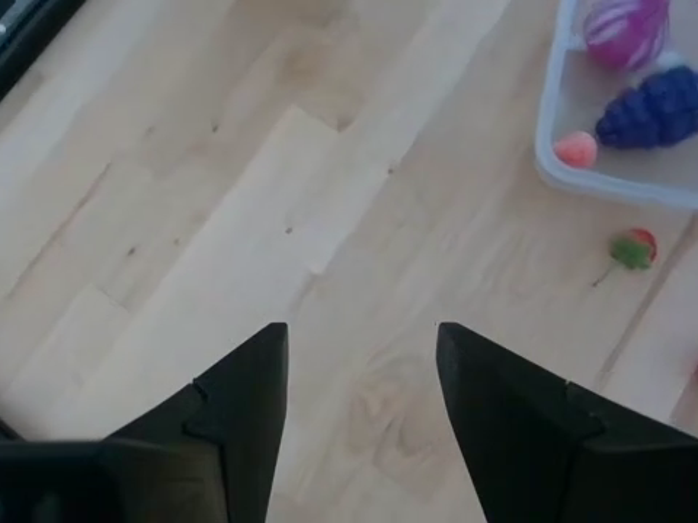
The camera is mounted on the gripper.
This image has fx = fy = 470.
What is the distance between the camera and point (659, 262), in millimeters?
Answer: About 324 mm.
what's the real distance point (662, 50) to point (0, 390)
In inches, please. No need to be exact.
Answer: About 21 in.
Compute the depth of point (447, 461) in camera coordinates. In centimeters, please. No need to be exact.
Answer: About 30 cm.
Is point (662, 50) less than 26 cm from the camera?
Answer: No.
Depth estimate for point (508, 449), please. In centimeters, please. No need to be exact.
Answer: About 8 cm.
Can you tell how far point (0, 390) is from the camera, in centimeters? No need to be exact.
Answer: About 32 cm.
